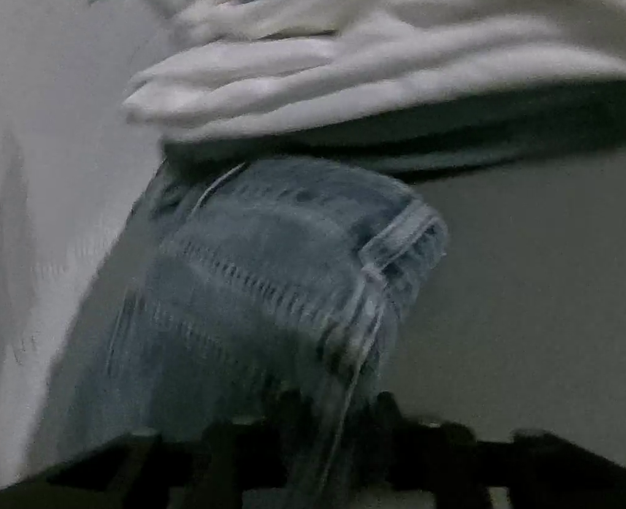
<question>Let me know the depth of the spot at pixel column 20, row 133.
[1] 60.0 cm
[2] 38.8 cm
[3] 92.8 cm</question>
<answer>[2] 38.8 cm</answer>
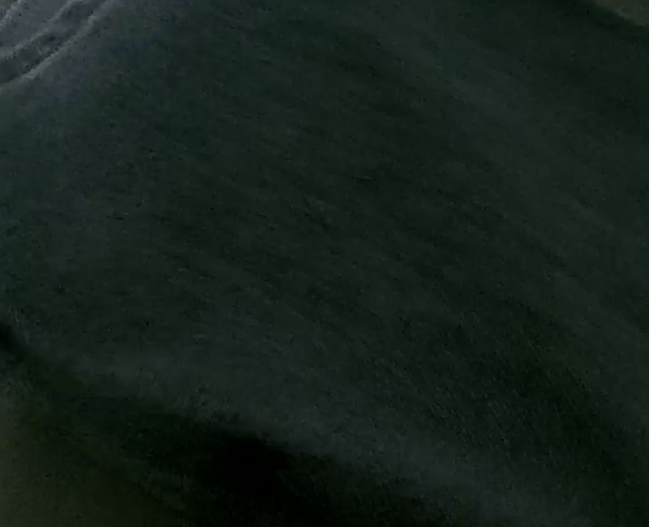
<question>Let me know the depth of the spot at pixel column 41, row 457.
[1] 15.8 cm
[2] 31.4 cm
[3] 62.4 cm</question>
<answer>[1] 15.8 cm</answer>
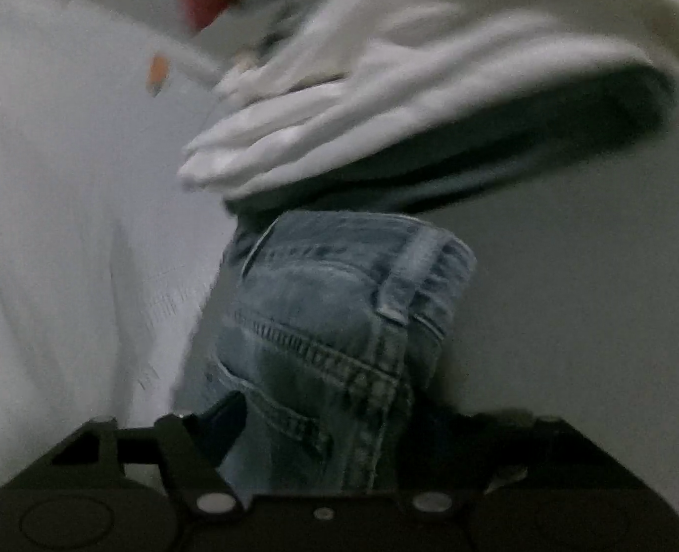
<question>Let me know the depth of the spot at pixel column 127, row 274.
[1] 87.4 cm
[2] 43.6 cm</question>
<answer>[2] 43.6 cm</answer>
